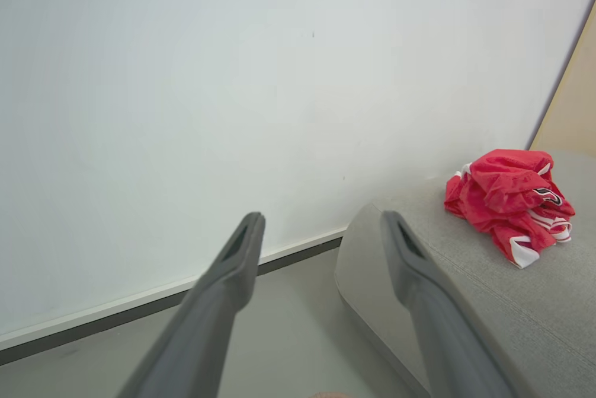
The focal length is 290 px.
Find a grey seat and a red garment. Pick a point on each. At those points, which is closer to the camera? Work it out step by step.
Grey seat: at (588, 315), depth ≈ 34.5 cm
Red garment: at (506, 197), depth ≈ 39.7 cm
Compare the depths: 34.5 < 39.7
Answer: grey seat
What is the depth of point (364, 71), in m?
0.69
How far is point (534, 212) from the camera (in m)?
0.42
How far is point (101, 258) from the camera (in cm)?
53.8
